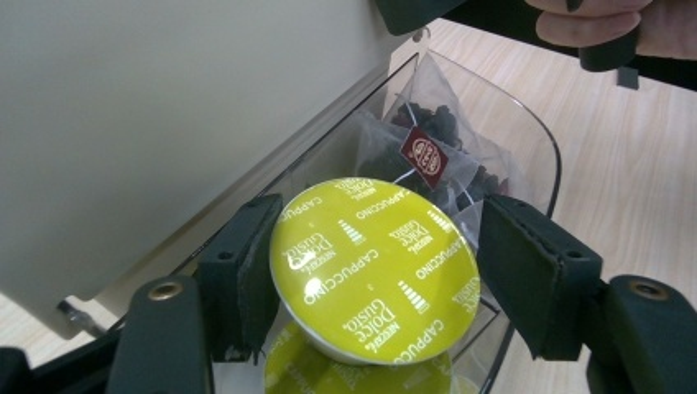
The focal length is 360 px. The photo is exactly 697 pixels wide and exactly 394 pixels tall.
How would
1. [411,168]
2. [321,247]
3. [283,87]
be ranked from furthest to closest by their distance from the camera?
[411,168] > [283,87] > [321,247]

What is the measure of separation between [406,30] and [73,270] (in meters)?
0.113

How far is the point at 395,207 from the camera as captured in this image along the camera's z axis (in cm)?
9.0

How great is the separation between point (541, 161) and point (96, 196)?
0.147m

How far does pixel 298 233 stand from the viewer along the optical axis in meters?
0.082

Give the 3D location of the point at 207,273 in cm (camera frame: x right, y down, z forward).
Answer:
(-2.6, 1.4, 6.7)

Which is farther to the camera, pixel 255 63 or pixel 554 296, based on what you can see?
pixel 255 63

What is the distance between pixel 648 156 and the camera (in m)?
0.306

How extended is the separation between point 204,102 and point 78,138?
0.091 ft

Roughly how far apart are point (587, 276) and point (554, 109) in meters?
0.338

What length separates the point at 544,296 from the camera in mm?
70

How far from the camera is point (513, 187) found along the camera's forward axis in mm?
157

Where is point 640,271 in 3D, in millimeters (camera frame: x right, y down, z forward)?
(191, 49, 232)

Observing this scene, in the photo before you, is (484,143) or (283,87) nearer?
(283,87)

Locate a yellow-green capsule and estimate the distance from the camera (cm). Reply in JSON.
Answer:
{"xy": [373, 266], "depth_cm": 7.8}

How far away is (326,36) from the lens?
115 mm

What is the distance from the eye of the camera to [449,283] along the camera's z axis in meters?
0.079

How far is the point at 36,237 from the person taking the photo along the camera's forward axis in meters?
0.062
